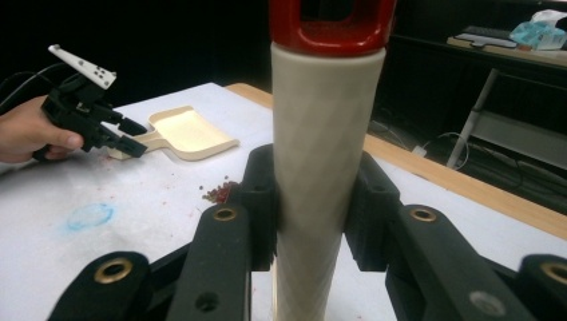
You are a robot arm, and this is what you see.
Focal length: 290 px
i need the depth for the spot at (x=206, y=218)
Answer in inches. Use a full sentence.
The spot at (x=206, y=218) appears at a camera distance of 2.7 in.
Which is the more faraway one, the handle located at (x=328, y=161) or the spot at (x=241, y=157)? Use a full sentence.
Measured from the camera, the farther of the handle located at (x=328, y=161) and the spot at (x=241, y=157) is the spot at (x=241, y=157).
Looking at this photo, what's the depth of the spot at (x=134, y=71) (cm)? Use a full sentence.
The spot at (x=134, y=71) is at a depth of 117.0 cm.
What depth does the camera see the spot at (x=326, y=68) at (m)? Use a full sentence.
The z-distance from the camera to the spot at (x=326, y=68) is 0.061 m.
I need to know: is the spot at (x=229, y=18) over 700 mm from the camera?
Yes.
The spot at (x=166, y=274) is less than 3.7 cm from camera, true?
No.
